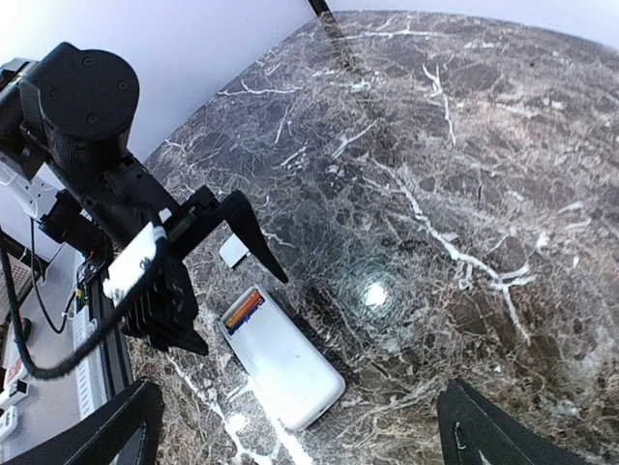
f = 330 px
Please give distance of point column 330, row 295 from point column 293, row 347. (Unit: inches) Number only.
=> 2.2
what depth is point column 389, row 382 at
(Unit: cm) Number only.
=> 20.7
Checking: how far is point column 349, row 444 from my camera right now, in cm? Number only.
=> 19.3
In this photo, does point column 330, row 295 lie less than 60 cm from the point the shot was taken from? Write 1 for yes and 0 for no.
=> 1
